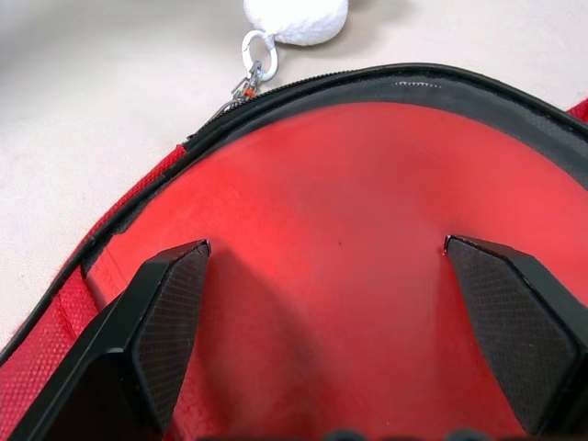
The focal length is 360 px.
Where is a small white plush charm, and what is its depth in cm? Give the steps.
Pixel: (292, 22)
Endpoints: (251, 22), (344, 22)
Span in pixels = 344 − 251 = 93 px
True span ≈ 4.1 cm
Distance = focal length × true span / span in pixels = 360 × 4.1 / 93 = 15.9 cm
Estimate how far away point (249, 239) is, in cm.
10.6
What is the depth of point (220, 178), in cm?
11.3
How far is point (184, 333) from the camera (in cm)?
7.9
